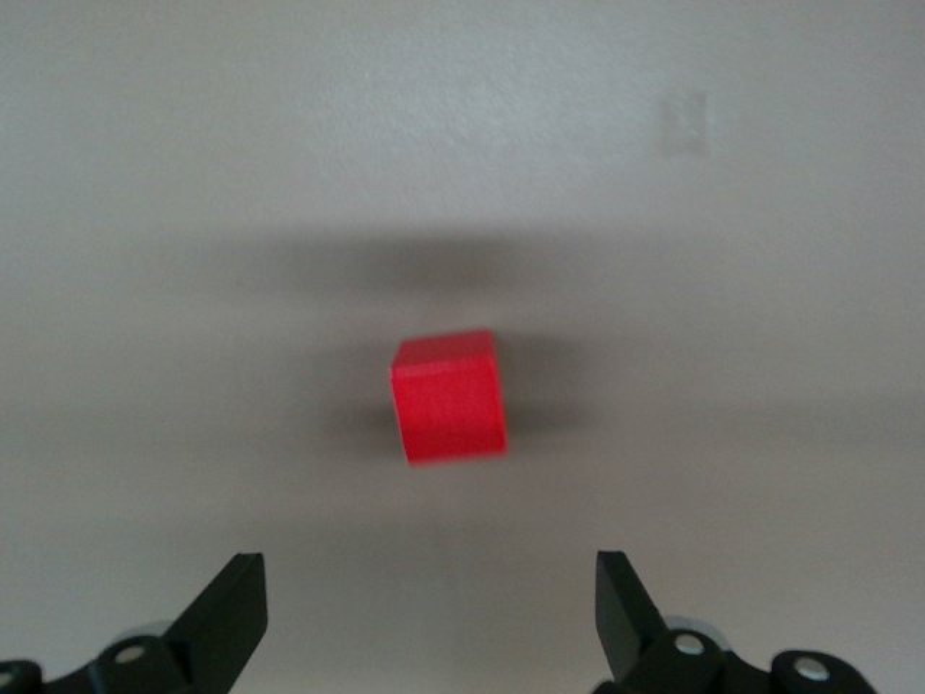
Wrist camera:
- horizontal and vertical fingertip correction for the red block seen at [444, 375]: right by 0.0 in, then up by 1.8 in
